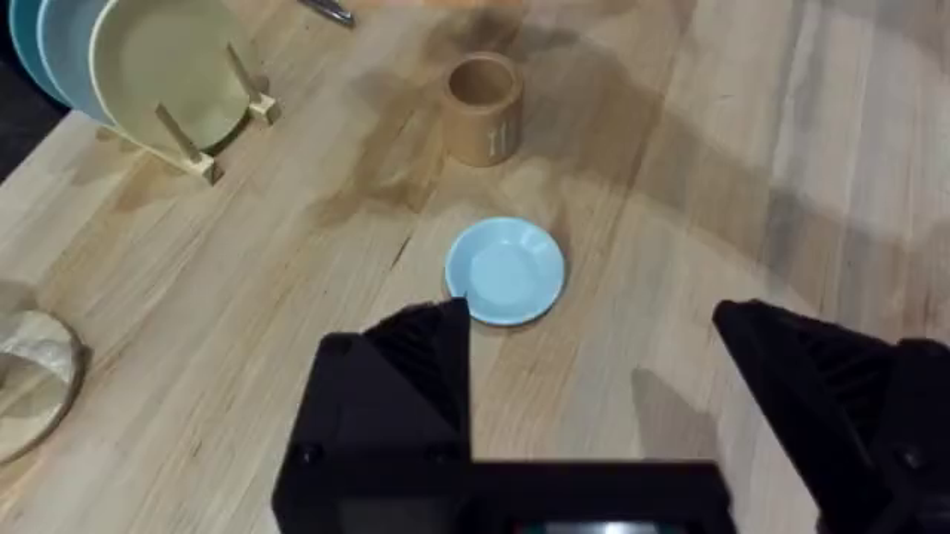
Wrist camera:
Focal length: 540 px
Width across the blue plate at pixel x=505, y=270, please.
[A] 79 millimeters [B] 35 millimeters [C] 53 millimeters
=> A
How much distance lies between the blue plate at pixel x=505, y=270 and the container at pixel x=486, y=109, point to point?
[A] 29 millimeters [B] 211 millimeters [C] 108 millimeters [D] 56 millimeters
=> C
Checking: how far is the blue plate at pixel x=505, y=270 from my camera right now?
[A] 365 millimeters [B] 170 millimeters
=> A
